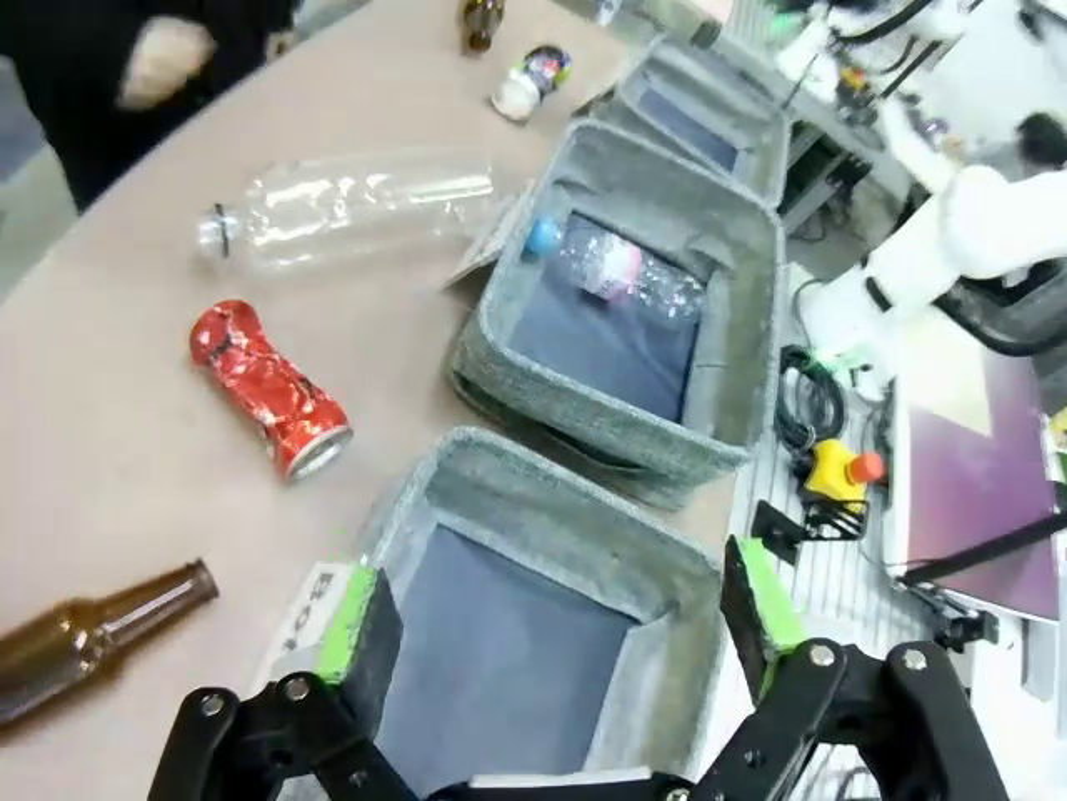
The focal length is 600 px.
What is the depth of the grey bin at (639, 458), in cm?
45.0
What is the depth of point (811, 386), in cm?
82.7
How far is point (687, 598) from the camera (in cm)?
41.7
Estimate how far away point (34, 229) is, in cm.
111.2
